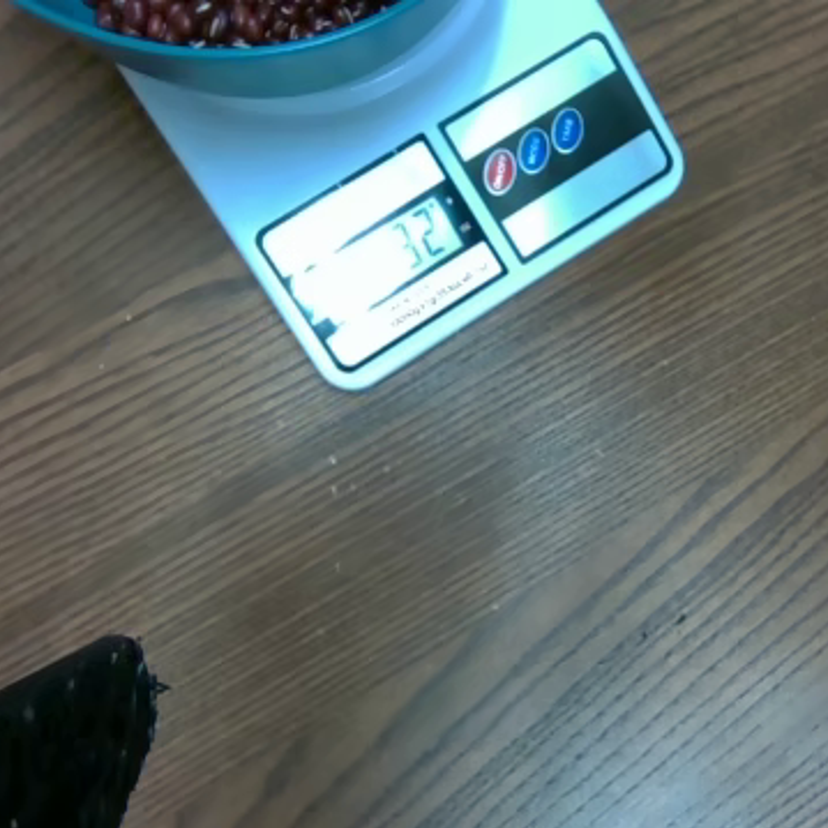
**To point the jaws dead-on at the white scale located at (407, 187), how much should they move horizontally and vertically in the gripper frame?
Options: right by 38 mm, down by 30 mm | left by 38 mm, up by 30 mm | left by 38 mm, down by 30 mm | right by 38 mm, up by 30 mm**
left by 38 mm, up by 30 mm

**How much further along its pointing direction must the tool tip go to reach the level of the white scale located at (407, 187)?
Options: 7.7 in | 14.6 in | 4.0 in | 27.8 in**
7.7 in

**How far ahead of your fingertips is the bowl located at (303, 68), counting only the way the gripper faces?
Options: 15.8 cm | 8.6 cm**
15.8 cm

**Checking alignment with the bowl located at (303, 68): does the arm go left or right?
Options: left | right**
left

